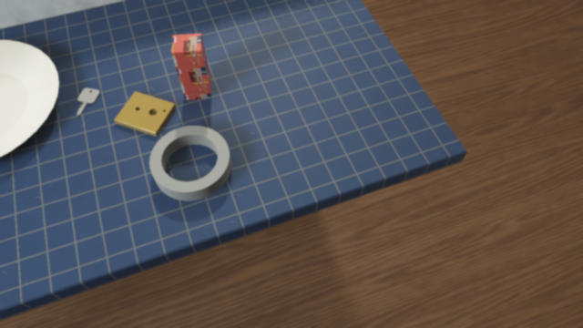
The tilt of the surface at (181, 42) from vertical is 90°.
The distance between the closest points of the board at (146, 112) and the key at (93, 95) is 5.1 cm.
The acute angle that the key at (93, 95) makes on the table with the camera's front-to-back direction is 12°.
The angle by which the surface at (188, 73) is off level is 90°.
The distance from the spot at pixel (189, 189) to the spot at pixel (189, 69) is 17.6 cm.
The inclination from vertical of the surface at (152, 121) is 90°.
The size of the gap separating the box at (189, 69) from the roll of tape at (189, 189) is 6.8 cm.
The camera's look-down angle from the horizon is 58°.
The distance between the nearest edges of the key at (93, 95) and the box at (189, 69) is 13.2 cm.
